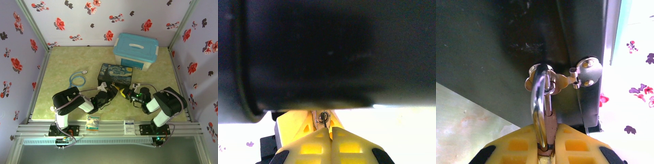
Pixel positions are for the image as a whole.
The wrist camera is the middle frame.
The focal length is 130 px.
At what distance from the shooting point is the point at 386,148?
15.7cm

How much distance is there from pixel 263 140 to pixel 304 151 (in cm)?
10.7

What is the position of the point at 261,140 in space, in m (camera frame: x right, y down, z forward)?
(-0.077, 0.068, 0.152)

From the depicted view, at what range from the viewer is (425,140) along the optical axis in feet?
0.335

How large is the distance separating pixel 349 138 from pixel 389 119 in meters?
0.089

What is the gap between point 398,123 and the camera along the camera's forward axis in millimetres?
129

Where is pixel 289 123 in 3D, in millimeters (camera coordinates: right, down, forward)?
(-32, 33, 109)

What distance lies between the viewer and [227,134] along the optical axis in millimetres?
692

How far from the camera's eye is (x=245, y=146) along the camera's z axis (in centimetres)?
69.9

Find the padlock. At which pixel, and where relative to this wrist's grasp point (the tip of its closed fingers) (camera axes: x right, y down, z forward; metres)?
[317, 119], offset (-0.010, -0.008, 0.008)

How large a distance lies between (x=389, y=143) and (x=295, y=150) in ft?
0.417

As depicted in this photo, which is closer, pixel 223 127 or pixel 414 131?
pixel 414 131

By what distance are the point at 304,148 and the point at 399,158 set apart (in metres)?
0.117

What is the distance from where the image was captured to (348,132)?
80 mm

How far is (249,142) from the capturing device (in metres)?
0.704

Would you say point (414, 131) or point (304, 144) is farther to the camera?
point (414, 131)

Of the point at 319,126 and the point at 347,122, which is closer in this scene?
the point at 319,126

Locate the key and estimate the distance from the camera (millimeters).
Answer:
(324, 119), 101 millimeters

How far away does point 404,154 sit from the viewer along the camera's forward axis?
5.01 inches
